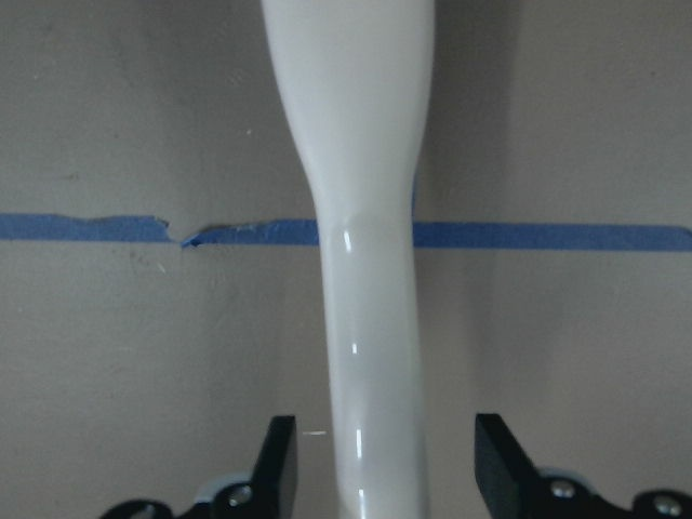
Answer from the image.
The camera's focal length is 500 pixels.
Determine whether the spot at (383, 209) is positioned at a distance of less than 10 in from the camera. yep
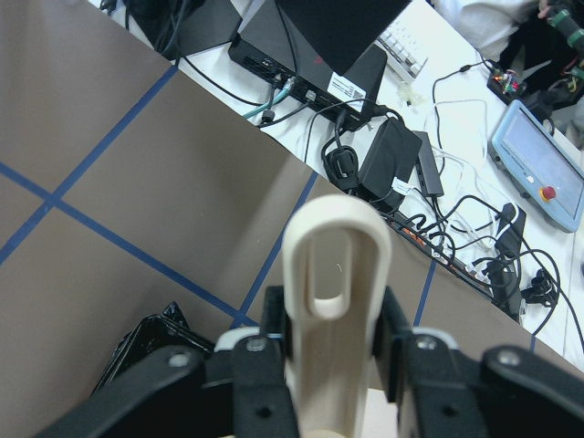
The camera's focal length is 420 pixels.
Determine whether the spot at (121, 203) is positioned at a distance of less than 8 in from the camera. nope
